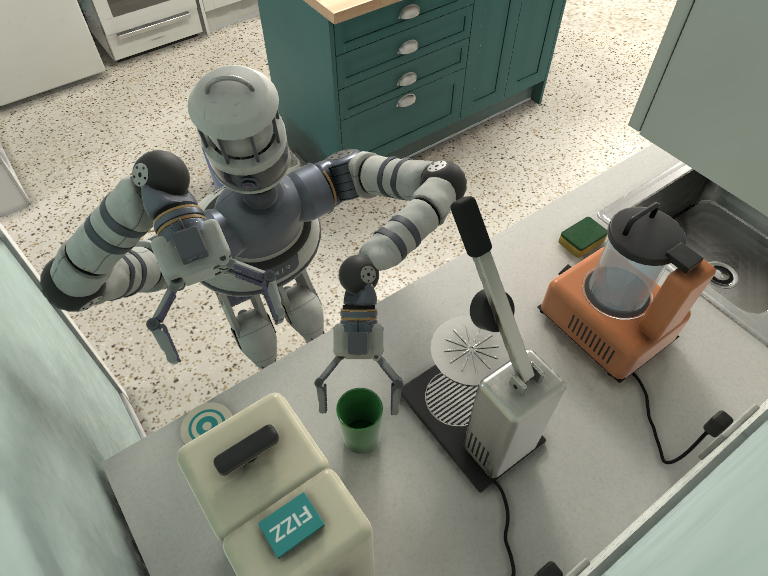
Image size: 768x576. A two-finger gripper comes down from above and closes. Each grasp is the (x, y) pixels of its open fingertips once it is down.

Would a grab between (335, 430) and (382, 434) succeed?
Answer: Yes

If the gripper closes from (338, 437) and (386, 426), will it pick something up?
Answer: Yes

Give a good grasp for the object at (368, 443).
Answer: [[339, 438], [386, 427]]

